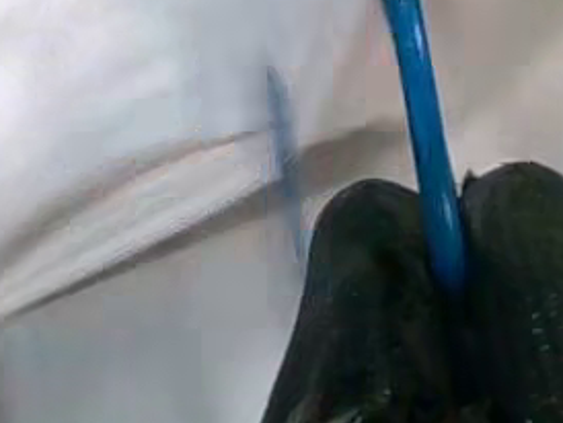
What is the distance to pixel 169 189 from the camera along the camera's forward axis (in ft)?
0.73

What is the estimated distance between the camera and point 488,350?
6.7 cm

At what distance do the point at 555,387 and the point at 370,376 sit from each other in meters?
0.01

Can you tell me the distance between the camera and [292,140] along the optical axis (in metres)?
0.23

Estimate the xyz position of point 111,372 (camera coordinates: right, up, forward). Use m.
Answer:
(-0.037, -0.036, 0.199)

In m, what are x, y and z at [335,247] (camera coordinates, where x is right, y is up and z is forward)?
(0.005, -0.003, 0.078)

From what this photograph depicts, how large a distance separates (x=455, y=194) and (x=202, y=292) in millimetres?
132

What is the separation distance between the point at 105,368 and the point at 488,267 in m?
0.14

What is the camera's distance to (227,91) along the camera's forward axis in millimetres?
238

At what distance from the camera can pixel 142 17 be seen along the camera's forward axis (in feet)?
0.85

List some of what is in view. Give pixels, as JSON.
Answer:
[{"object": "blue wire", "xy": [411, 21]}]

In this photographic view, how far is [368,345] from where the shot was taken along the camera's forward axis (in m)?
0.06

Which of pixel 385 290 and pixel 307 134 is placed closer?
pixel 385 290

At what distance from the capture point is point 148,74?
9.65 inches

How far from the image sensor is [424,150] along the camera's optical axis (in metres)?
0.09

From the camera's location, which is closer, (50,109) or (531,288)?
(531,288)

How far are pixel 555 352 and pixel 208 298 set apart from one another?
14.9 centimetres
